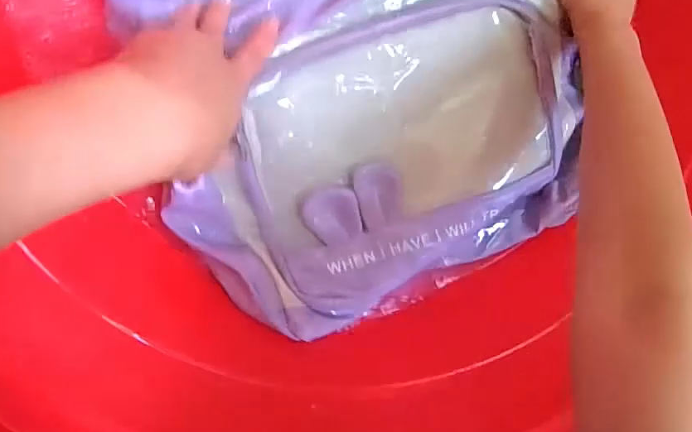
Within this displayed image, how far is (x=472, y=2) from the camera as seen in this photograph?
352 mm

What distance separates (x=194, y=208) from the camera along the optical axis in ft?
1.19

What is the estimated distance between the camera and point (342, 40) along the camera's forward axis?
0.34 m

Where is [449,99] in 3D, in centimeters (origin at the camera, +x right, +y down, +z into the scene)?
(8.5, -9.2, 39.7)

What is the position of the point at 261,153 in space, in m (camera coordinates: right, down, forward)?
(-0.060, -0.045, 0.362)

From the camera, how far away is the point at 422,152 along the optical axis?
0.42 metres

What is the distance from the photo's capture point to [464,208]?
1.340 ft

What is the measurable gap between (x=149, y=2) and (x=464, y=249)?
0.31 metres

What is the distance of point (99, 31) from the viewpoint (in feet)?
0.99

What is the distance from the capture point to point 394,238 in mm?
410

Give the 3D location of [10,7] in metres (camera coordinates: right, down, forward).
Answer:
(-0.218, -0.145, 0.266)

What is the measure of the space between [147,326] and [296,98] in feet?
0.62

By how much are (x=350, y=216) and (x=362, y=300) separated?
6.8 cm

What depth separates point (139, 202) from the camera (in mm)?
360

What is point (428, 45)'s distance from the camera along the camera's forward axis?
1.199ft
